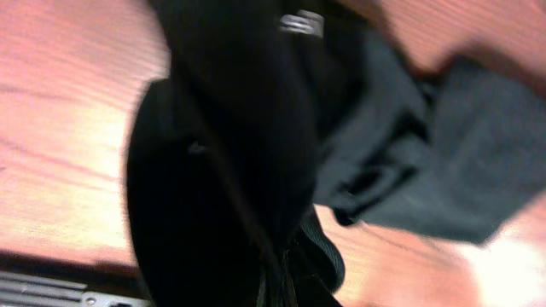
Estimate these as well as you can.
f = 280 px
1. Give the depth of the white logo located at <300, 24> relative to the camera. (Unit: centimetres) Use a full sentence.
The distance from the camera to the white logo located at <300, 24> is 20.6 centimetres.
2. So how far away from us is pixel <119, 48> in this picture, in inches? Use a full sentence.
Pixel <119, 48> appears at a camera distance of 8.3 inches.
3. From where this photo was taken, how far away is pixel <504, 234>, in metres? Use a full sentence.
Along the camera's viewing axis, pixel <504, 234> is 0.326 metres out.
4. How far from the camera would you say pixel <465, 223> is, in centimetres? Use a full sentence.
Relative to the camera, pixel <465, 223> sits at a depth of 29.1 centimetres.
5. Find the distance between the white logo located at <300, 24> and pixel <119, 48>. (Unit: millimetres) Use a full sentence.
In the real scene, the white logo located at <300, 24> and pixel <119, 48> are separated by 139 millimetres, point to point.
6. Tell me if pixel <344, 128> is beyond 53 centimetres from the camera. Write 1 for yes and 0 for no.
0
